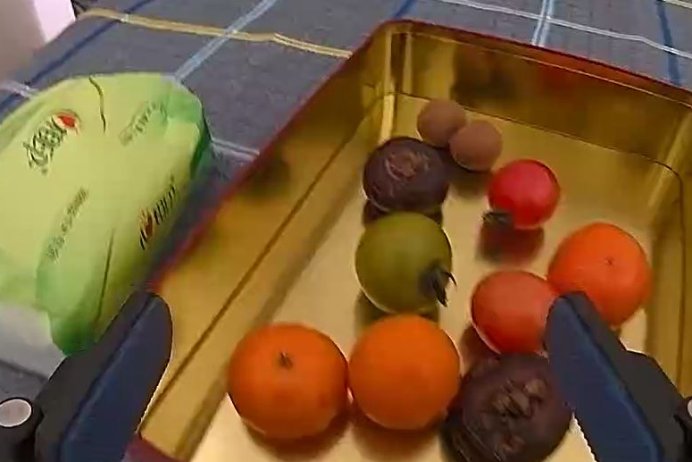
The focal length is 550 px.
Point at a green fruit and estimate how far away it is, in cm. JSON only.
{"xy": [404, 250], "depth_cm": 18.4}
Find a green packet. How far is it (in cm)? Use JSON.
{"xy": [47, 230], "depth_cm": 16.3}
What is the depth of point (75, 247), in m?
0.164
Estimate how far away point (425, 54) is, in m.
0.284
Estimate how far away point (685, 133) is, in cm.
24.0
